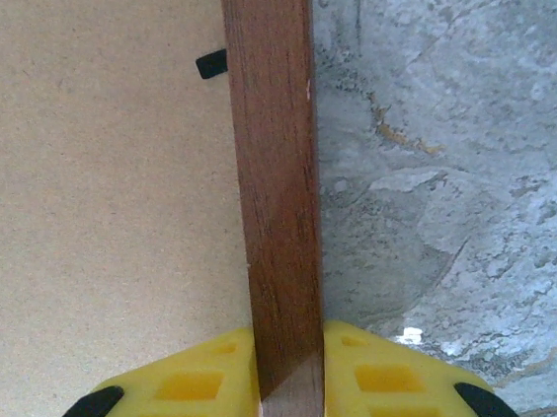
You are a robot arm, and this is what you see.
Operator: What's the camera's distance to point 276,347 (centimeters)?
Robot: The distance between the lens and point 276,347 is 8.6 cm.
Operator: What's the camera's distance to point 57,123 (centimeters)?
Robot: The distance between the lens and point 57,123 is 9.4 cm.
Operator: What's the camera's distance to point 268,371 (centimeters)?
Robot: The distance between the lens and point 268,371 is 8.9 cm.
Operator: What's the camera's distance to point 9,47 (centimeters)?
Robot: The distance between the lens and point 9,47 is 8.9 cm.
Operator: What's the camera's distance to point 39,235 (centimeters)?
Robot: The distance between the lens and point 39,235 is 10.4 cm.
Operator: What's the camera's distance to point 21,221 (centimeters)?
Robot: The distance between the lens and point 21,221 is 10.3 cm.
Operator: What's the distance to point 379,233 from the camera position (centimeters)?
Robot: Point 379,233 appears at a camera distance of 9.1 cm.
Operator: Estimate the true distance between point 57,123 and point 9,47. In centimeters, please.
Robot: The straight-line distance between point 57,123 and point 9,47 is 2.0 cm.
